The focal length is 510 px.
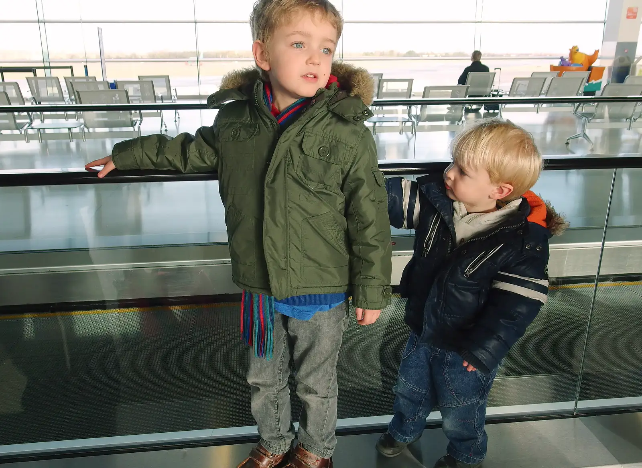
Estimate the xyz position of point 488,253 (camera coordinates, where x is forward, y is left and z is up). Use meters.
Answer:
(1.21, -0.40, -0.05)

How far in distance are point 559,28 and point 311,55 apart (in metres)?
13.9

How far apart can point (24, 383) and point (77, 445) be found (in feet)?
1.39

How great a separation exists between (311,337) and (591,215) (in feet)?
3.79

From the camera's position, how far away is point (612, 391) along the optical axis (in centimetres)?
179

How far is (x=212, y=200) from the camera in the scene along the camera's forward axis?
2.79m

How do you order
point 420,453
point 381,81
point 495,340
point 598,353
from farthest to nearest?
point 381,81
point 598,353
point 420,453
point 495,340

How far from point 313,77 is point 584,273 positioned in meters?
1.19

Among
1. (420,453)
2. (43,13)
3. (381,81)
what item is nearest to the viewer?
(420,453)

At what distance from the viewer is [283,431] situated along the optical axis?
1.32 meters

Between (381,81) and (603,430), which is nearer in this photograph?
(603,430)

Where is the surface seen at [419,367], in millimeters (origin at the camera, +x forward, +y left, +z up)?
(1371, -267, -360)

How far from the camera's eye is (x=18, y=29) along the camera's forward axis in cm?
1126

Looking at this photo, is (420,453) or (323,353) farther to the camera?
(420,453)

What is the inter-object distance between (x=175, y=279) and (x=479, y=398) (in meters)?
1.87

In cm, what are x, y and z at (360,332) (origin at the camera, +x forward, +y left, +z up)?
(249, -19, -48)

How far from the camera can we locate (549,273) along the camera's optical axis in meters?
2.10

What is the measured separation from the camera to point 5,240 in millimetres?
2178

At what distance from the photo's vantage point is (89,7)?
11398mm

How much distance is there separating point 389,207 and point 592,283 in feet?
2.76

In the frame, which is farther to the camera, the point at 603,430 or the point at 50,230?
the point at 50,230

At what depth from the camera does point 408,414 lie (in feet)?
4.68

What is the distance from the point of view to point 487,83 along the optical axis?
26.3 feet
